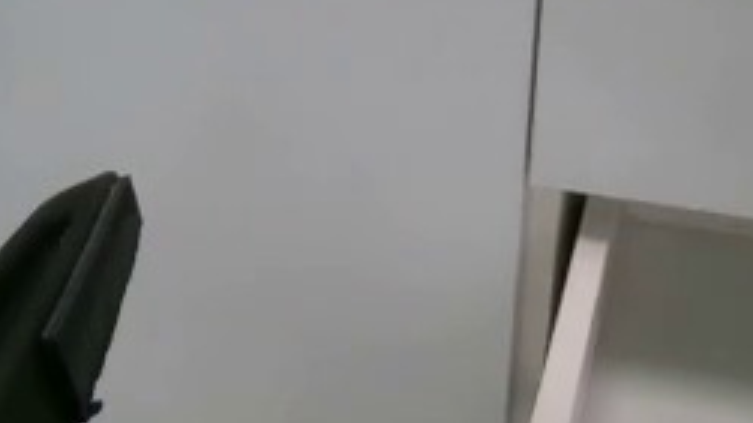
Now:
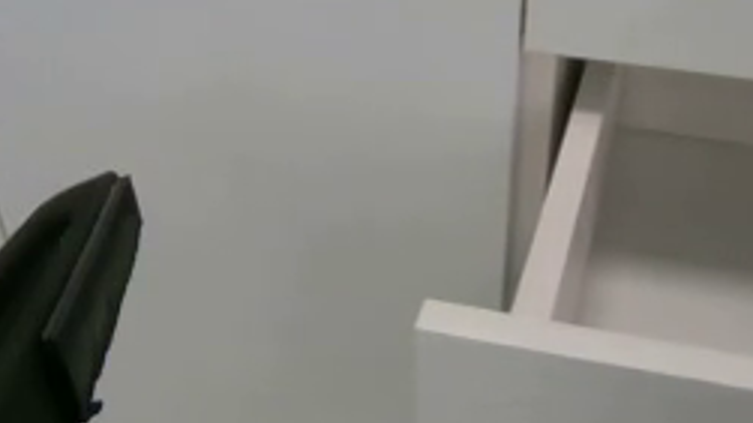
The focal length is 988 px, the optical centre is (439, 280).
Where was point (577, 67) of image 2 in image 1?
[580, 201]
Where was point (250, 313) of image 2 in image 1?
[254, 413]
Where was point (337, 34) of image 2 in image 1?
[342, 165]
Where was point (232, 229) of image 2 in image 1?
[236, 337]
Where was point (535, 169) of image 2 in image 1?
[540, 297]
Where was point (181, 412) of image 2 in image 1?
out of view
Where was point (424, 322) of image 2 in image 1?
out of view
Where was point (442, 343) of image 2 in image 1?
out of view
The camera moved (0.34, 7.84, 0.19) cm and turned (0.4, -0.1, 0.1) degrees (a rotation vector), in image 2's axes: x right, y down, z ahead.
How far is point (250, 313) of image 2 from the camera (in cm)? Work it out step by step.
Match in image 1: (254, 413)
Lens distortion: small
Corrected for the turn = (254, 413) rotated by (-0.4, 0.1, -0.1) degrees = (256, 420)
Disparity in y = 420 - 313 = 107 px
Pixels from centre = 420 - 280 = 140 px
Depth = (focal length * move down - pixels from centre * move ahead) / disparity = (988 * 7.84 - 140 * 0.19) / 107 = (7745.92 - 26.6) / 107 = 7719.32 / 107 = 72.1 cm
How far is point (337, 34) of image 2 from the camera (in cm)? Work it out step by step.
Match in image 1: (342, 165)
Lens distortion: small
Corrected for the turn = (342, 165) rotated by (-0.4, 0.1, -0.1) degrees = (344, 172)
Disparity in y = 172 - 34 = 138 px
Pixels from centre = 172 - 280 = -108 px
Depth = (focal length * move down - pixels from centre * move ahead) / disparity = (988 * 7.84 - (-108) * 0.19) / 138 = (7745.92 - (-20.52)) / 138 = 7766.44 / 138 = 56.3 cm
